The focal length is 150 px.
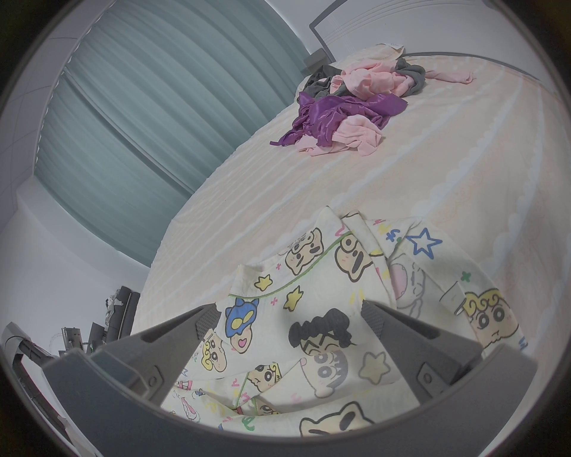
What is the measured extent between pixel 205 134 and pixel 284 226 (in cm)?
142.8

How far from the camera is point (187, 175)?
1.304m

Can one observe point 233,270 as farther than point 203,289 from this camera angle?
No

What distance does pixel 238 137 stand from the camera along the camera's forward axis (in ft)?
4.050

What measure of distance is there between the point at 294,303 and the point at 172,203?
1.803m

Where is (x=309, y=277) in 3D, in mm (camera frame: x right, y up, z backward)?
(22, -45, -135)

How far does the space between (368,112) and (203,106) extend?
1.413 metres

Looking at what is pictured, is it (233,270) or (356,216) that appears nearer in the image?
(356,216)

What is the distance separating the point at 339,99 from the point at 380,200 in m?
0.229

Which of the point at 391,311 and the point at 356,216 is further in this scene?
the point at 356,216

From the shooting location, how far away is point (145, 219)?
1402mm

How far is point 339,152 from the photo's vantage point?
0.782 ft

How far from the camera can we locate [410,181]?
13.4 cm

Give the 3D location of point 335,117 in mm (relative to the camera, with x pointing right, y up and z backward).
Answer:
(74, 162, -190)

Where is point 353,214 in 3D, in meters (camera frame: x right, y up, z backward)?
(0.066, 0.013, -0.142)

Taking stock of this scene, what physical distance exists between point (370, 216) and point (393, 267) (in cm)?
5.9

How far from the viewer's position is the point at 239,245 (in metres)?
0.254

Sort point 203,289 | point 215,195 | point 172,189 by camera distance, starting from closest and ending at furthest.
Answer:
point 203,289 → point 215,195 → point 172,189

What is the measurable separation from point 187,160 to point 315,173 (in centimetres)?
148.1

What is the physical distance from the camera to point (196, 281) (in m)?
0.284

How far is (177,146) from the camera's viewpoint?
3.671 ft

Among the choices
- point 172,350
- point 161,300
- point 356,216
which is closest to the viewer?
point 172,350

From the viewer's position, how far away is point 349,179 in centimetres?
19.1
